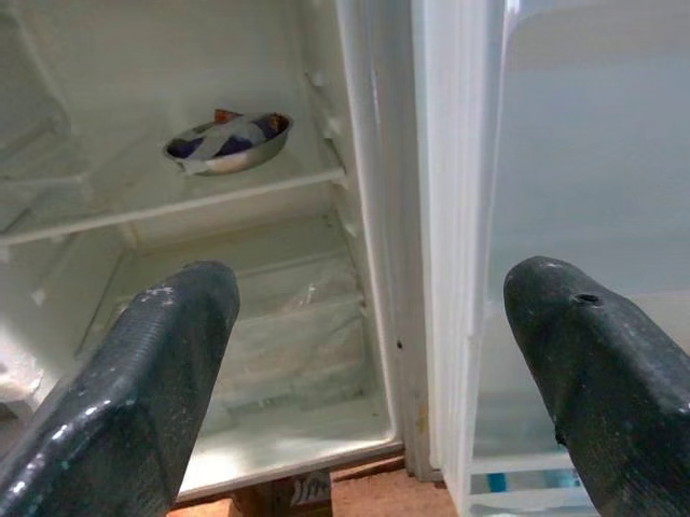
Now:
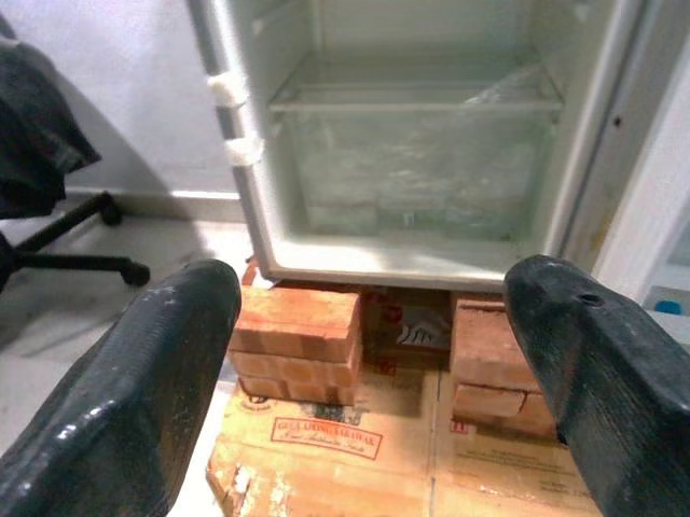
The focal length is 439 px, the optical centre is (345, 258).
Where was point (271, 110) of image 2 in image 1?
hidden
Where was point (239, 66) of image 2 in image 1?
[20, 355]
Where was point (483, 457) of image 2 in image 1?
out of view
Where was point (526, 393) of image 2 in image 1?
out of view
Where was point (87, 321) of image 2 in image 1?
out of view
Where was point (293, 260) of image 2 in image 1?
hidden
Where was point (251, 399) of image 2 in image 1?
out of view
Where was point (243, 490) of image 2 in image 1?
out of view
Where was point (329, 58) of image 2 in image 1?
[147, 251]
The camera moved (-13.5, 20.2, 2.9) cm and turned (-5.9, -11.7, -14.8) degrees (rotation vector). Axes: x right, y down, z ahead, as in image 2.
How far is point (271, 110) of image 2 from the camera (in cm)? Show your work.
In image 1: hidden, so can't triangulate
Estimated depth: about 60.8 cm
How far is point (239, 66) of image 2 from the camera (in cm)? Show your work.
In image 1: (20, 355)
Lens distortion: small
Corrected for the turn = (20, 355) rotated by (5.9, 11.7, 14.8) degrees = (137, 236)
Parallax in y = 236 - 66 = 170 px
Pixels from centre = 236 - 258 = -22 px
Depth = (focal length * move down - pixels from centre * move ahead) / parallax = (439 * 20.2 - (-22) * 2.9) / 170 = (8867.8 - (-63.8)) / 170 = 8931.6 / 170 = 52.5 cm
